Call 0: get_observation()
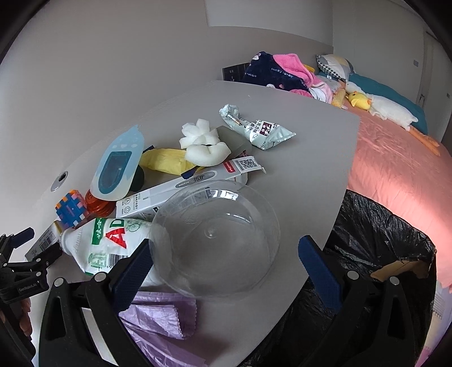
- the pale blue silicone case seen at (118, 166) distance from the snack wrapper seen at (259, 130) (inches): 8
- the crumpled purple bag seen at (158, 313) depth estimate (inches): 4
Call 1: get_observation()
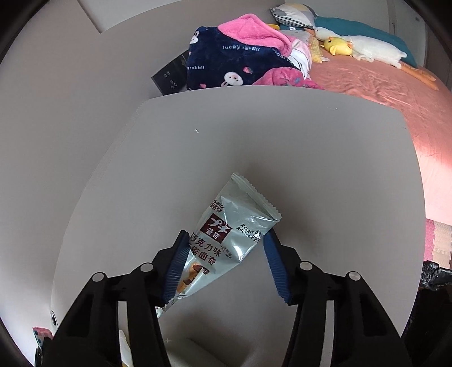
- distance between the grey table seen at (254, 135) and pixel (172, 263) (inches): 6
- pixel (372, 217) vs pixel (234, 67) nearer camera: pixel (372, 217)
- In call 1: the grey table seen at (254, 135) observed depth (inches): 7
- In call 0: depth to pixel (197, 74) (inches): 19
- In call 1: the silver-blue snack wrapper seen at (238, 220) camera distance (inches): 4
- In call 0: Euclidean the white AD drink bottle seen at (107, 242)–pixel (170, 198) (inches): 3
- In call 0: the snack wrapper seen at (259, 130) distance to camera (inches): 9
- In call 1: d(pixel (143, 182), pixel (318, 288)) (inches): 8
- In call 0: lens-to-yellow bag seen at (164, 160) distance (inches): 8
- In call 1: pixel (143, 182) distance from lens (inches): 8
